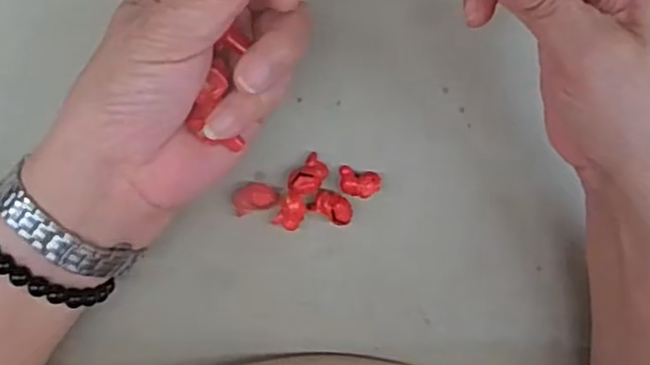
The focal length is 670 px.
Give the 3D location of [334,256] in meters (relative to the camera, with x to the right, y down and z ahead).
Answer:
(0.005, 0.038, 0.354)

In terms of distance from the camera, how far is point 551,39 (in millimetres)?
235

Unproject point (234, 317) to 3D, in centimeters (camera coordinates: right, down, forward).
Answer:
(-4.6, 6.8, 35.0)

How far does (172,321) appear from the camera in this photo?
0.343m

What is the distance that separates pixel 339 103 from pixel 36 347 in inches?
6.95

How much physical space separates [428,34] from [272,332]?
0.567ft

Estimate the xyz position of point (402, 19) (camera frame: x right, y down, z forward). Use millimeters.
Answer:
(39, -82, 330)

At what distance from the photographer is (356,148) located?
0.343 meters

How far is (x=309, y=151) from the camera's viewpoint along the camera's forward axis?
33.9 cm

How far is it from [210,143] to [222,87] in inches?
0.93

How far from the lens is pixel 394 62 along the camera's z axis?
336 millimetres

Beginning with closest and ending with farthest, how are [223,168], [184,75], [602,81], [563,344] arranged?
[602,81], [184,75], [223,168], [563,344]

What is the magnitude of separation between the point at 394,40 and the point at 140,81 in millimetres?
140

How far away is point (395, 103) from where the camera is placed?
342 mm

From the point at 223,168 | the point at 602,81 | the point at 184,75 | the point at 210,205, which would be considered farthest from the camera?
the point at 210,205

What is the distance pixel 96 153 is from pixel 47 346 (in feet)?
0.323

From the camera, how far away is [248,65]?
257 mm

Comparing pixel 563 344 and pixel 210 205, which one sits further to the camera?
pixel 563 344

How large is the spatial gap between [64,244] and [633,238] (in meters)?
0.234

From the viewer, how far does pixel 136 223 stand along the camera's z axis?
0.279 m

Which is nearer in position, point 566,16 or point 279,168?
point 566,16

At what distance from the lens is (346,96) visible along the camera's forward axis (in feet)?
1.104

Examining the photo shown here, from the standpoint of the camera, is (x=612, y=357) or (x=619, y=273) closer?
(x=619, y=273)
